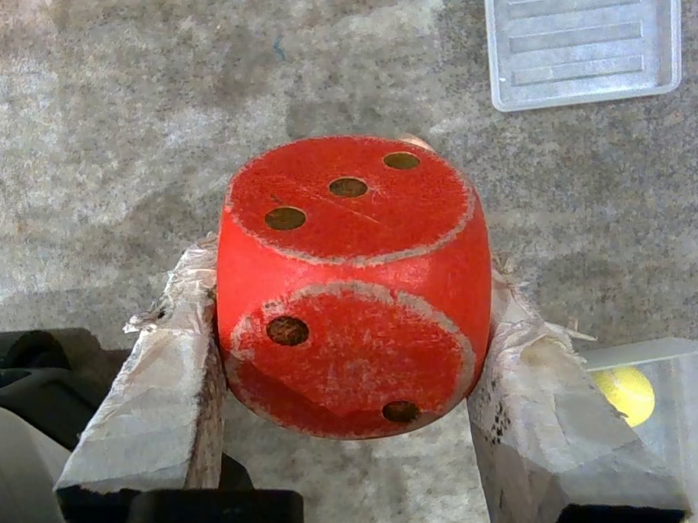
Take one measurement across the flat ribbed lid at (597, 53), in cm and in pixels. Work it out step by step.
Real span ≈ 18.8 cm
Endpoints: (489, 56), (680, 51)
Span in pixels = √((680 - 489)² + (56 - 51)²) = 191 px
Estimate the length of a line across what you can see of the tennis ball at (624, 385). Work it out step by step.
Real span ≈ 5.9 cm
Endpoints: (611, 369), (650, 416)
Span in pixels = √((650 - 611)² + (416 - 369)²) = 61 px
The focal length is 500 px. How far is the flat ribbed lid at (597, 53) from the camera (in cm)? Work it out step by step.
Distance from the camera = focal length · real span / span in pixels = 500 · 18.8 / 191 = 49.2 cm
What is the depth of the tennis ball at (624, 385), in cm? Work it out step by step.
Distance from the camera = focal length · real span / span in pixels = 500 · 5.9 / 61 = 48.4 cm
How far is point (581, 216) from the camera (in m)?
0.54
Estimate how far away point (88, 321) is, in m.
0.59
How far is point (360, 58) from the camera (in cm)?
52.9
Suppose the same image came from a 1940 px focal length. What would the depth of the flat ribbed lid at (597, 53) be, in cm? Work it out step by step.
Distance from the camera = focal length · real span / span in pixels = 1940 · 18.8 / 191 = 191.0 cm
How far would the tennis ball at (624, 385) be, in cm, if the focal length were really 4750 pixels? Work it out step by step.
Distance from the camera = focal length · real span / span in pixels = 4750 · 5.9 / 61 = 459.4 cm
